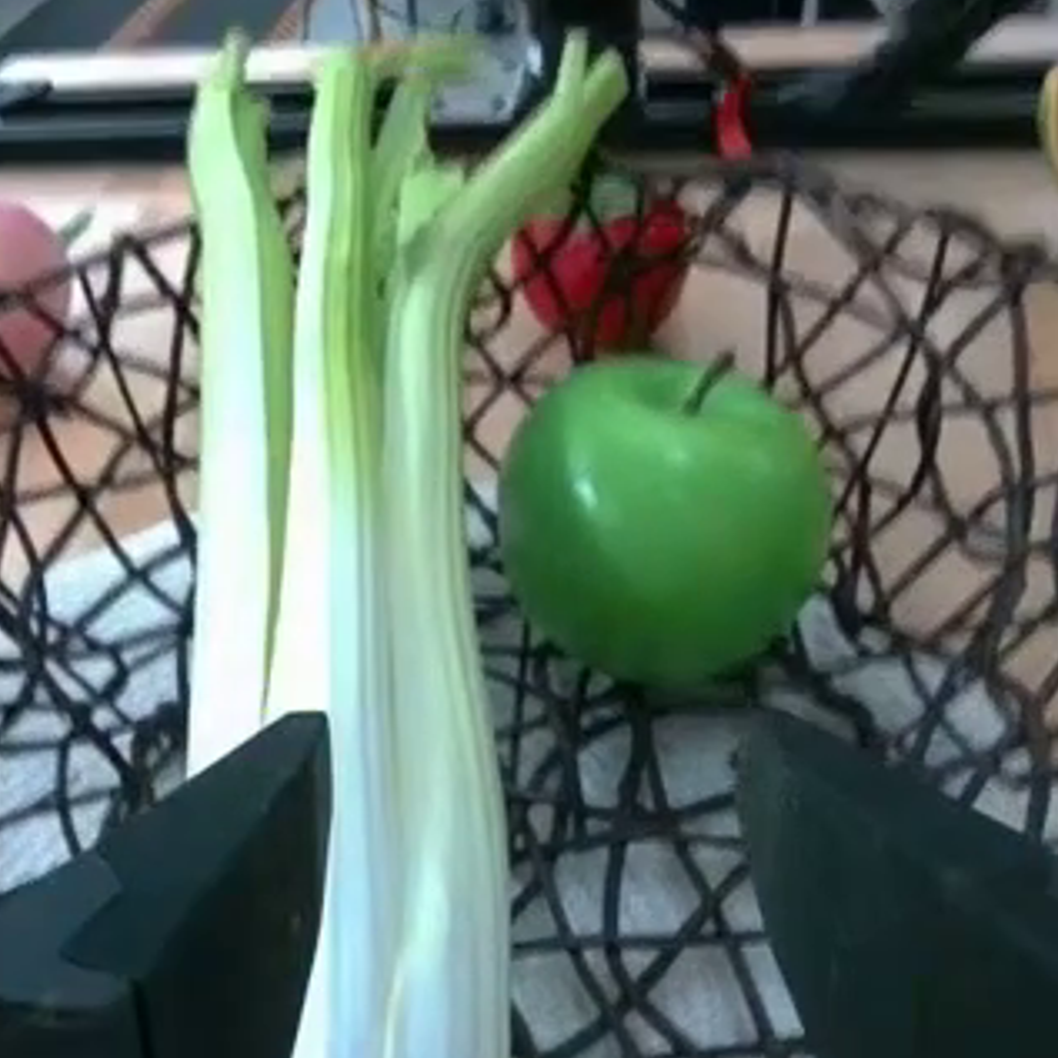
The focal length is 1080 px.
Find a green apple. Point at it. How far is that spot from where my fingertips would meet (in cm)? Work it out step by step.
Where the fingertips would meet: at (539, 761), depth ≈ 11.0 cm
Green apple: at (665, 495), depth ≈ 24.1 cm
Ahead = object depth - fingertip depth = 24.1 - 11.0 = 13.1 cm
Right of the fingertips ≈ 4.0 cm
Down from the fingertips ≈ -3.6 cm
Straight-line distance = sqrt(ahead^2 + right^2 + down^2) = sqrt(13.1^2 + 4.0^2 + (-3.6)^2) = 14.2 cm
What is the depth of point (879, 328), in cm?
40.7
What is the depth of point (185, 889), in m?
0.069
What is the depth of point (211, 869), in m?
0.072
